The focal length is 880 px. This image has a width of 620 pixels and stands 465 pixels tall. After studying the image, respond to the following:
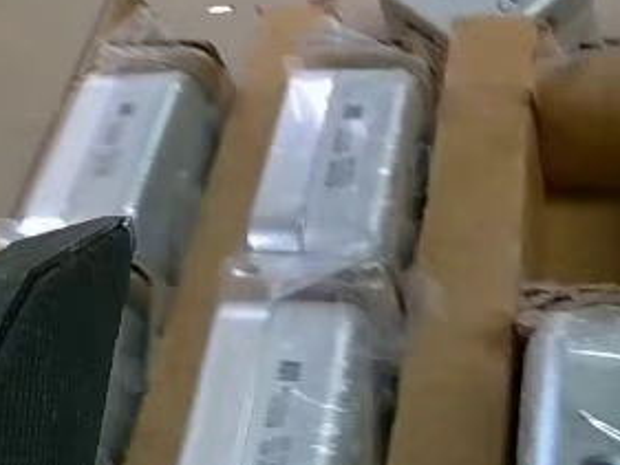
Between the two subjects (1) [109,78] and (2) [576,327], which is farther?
(1) [109,78]

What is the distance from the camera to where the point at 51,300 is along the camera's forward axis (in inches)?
3.09

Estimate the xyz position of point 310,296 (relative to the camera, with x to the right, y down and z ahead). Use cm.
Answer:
(0.0, 1.0, 13.8)

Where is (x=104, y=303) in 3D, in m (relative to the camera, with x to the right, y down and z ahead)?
(-0.022, 0.007, 0.094)

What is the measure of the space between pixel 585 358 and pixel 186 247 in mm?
75

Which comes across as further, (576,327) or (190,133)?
(190,133)

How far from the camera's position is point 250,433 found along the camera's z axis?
13.1 centimetres

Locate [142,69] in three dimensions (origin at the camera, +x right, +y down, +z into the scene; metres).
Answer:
(-0.033, -0.033, 0.175)

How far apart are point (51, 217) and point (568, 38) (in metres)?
0.121

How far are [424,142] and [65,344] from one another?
92mm

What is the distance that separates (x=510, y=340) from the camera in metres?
0.140

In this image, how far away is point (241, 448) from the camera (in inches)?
5.13

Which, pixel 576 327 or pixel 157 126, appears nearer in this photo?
pixel 576 327

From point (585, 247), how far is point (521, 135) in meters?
0.033

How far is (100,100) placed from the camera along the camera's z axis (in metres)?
0.172

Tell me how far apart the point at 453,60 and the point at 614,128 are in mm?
33

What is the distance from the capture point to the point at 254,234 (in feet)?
0.480

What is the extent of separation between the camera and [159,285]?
6.21 inches

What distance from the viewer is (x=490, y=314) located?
14.3 cm

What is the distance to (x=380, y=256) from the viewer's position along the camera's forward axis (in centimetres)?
13.9

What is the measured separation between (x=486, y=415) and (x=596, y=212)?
61 mm
